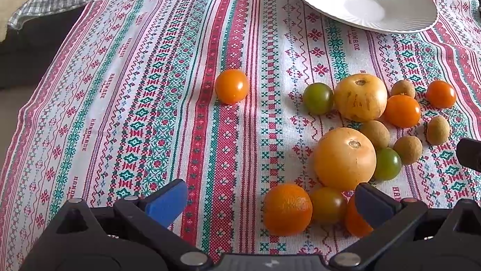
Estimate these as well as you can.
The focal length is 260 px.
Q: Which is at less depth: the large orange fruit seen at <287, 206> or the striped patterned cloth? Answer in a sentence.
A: Measured from the camera, the closer of the large orange fruit seen at <287, 206> and the striped patterned cloth is the large orange fruit.
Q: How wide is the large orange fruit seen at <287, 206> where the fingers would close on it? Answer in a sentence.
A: The physical width of the large orange fruit seen at <287, 206> comes out to 1.3 in.
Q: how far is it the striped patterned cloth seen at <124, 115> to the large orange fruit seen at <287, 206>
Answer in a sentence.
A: The estimated distance from the large orange fruit seen at <287, 206> to the striped patterned cloth seen at <124, 115> is 7.7 in.
